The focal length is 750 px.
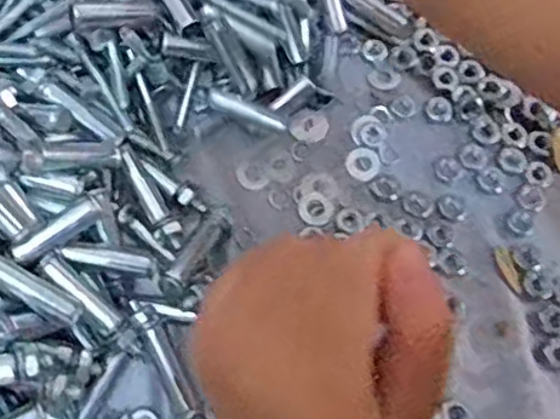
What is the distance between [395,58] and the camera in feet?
1.33

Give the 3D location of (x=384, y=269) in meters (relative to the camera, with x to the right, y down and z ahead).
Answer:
(0.030, 0.017, 0.229)

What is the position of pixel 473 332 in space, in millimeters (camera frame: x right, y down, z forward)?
(87, 56, 365)

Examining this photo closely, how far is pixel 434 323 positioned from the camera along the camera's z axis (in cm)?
23.1

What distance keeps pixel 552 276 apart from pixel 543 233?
0.84 inches

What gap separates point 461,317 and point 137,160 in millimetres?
168

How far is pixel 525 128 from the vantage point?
399 millimetres

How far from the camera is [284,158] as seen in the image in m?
0.38

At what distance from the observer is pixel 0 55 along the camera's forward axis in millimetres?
335

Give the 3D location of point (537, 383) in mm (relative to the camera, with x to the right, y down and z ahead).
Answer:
(113, 77, 362)

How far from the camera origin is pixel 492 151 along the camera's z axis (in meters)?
0.39

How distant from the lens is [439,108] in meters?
0.40

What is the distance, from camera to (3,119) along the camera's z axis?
0.30m

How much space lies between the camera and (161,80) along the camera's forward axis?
1.149 ft
